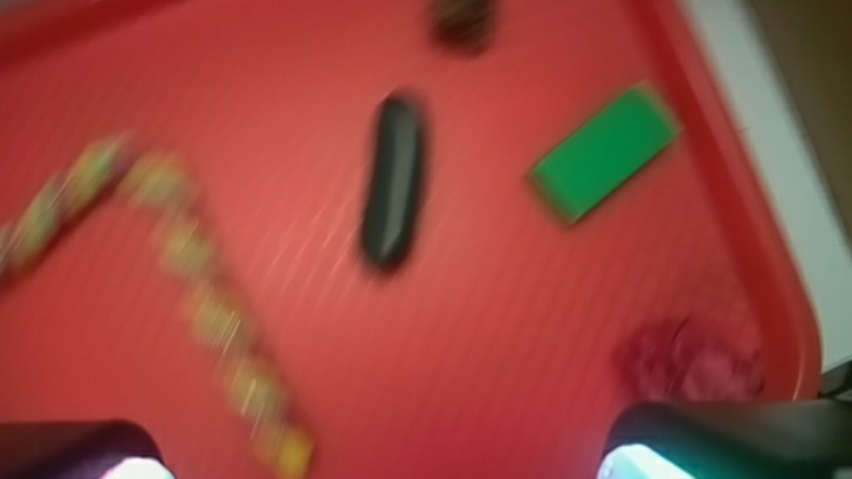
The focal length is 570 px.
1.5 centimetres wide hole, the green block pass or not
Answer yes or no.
no
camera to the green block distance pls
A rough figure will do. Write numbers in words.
twenty-four centimetres
